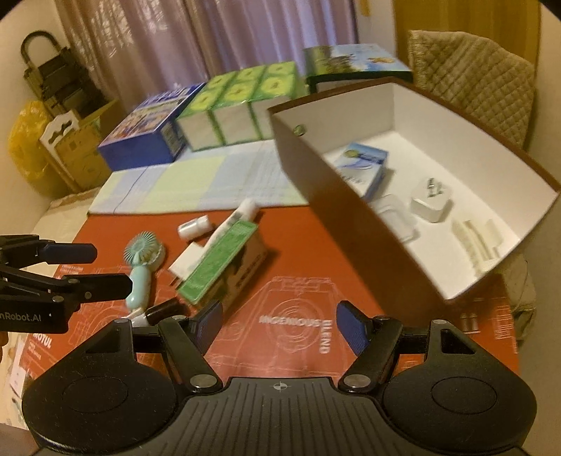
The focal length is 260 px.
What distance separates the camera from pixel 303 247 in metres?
0.336

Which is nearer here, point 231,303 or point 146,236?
point 231,303

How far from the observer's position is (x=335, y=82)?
1.319 feet

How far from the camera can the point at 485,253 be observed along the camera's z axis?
0.781 feet

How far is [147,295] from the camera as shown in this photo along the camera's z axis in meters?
0.315

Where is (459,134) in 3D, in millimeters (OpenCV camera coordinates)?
(266, -160, 296)

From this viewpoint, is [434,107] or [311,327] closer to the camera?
[311,327]

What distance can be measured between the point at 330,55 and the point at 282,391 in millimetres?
615

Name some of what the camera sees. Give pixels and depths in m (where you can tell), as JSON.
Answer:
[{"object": "blue-white carton", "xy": [365, 165], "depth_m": 0.341}, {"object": "green box", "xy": [221, 267], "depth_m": 0.272}, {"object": "brown box", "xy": [351, 218], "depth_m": 0.239}, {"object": "white plug", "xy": [431, 203], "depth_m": 0.296}, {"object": "quilted chair", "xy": [480, 81]}, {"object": "yellow bag", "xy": [25, 140]}]

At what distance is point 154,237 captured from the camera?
14.23 inches

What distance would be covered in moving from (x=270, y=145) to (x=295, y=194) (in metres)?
0.164

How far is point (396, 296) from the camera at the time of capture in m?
0.209

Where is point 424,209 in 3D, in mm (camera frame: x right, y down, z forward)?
(189, -44, 304)

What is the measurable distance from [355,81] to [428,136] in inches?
6.41

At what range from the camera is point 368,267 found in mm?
248

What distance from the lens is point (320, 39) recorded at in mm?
1091

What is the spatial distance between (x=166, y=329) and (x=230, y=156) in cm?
46.8

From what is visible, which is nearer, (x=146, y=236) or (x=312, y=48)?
(x=146, y=236)
